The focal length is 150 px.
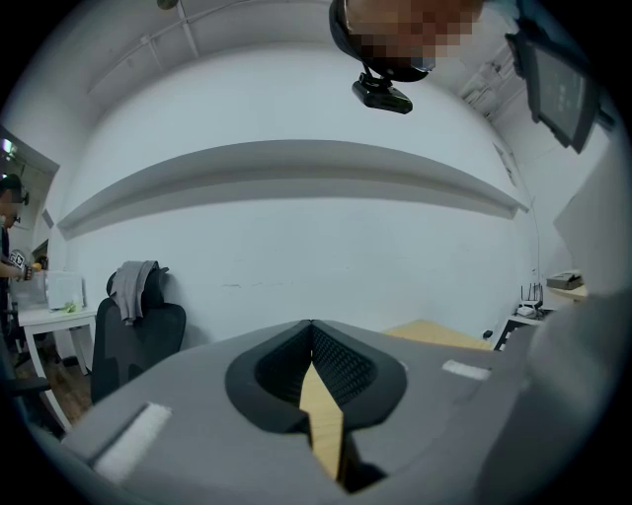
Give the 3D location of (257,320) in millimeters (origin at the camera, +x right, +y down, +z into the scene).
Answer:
(-223, 266, 530)

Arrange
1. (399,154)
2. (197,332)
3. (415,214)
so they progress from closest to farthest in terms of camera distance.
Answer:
(197,332), (399,154), (415,214)

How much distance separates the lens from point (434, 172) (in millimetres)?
636

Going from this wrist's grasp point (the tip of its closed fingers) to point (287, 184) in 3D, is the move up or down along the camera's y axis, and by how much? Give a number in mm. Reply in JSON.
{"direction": "up", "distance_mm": 354}

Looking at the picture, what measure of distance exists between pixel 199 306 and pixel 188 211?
43.1 centimetres

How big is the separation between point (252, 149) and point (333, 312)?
721mm

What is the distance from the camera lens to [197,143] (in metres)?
0.43

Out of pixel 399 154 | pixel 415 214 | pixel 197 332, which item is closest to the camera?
pixel 197 332

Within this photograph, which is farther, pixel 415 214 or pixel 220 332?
pixel 415 214

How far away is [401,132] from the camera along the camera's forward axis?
54.1 cm

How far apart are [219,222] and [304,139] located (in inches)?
18.82

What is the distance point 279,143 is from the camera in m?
0.48

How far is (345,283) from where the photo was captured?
1.934 feet

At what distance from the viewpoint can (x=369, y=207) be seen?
652 millimetres

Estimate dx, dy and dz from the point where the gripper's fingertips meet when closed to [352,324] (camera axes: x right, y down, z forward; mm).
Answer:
(146, 243, 457)

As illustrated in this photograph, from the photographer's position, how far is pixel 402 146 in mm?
523

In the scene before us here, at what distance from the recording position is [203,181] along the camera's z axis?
582mm

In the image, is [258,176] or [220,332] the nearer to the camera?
[220,332]

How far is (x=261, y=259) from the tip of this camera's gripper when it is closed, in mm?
506

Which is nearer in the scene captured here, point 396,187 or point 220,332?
point 220,332

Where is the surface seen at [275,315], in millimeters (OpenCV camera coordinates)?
(-153, 245, 541)

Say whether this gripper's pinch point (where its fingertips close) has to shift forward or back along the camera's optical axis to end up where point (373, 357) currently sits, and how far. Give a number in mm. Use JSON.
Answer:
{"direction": "back", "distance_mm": 51}

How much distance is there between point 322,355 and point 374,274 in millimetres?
577

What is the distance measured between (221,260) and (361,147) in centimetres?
73.5

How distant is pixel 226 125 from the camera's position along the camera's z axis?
449 millimetres

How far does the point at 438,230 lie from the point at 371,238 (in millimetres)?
456

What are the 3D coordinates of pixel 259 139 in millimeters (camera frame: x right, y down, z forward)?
(-203, -416, 452)
